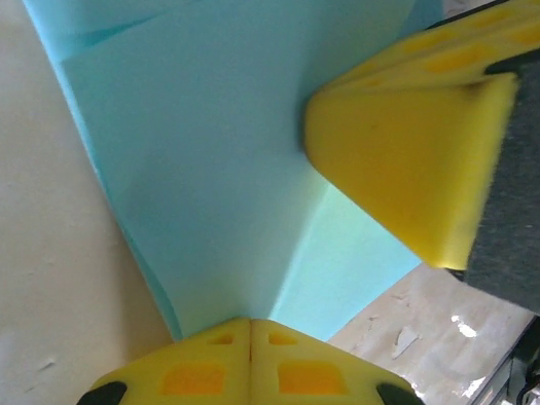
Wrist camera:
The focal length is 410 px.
Which object, the spot at pixel (x=326, y=73) or the spot at pixel (x=399, y=366), has more distance to the camera? -> the spot at pixel (x=399, y=366)
What's the camera's distance to the spot at pixel (x=130, y=243)? -> ~7cm
Give me the depth of the spot at pixel (x=124, y=361). -> ~8cm
Check whether the spot at pixel (x=65, y=330) lies at a greater depth than the spot at pixel (x=472, y=320). Reply YES or NO. -> NO
So how far away from us is the spot at pixel (x=207, y=149) in this picture? -> ~7cm
Please give distance of the spot at pixel (x=472, y=320) from the spot at pixel (x=124, y=361). -> ~18cm
